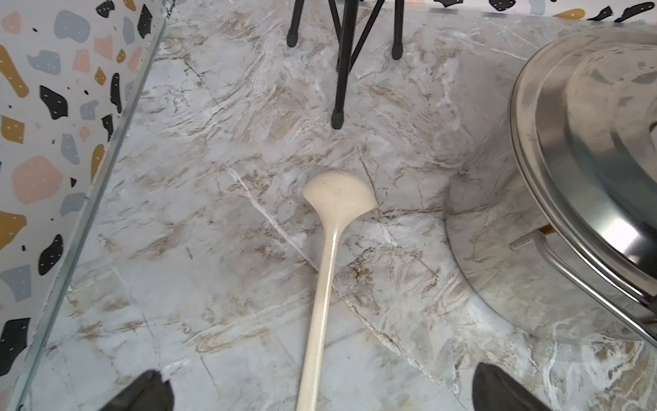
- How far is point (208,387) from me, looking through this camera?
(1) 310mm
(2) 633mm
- 1
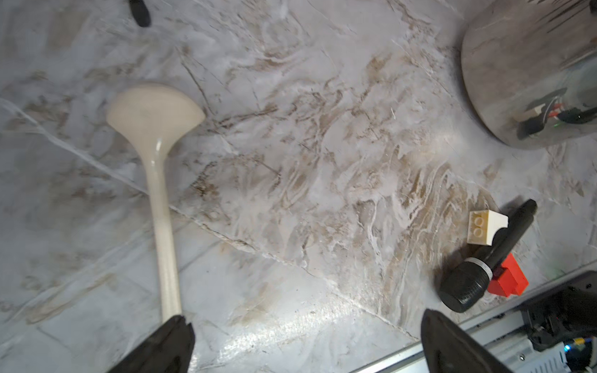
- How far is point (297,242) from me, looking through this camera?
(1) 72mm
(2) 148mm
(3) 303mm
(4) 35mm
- 3
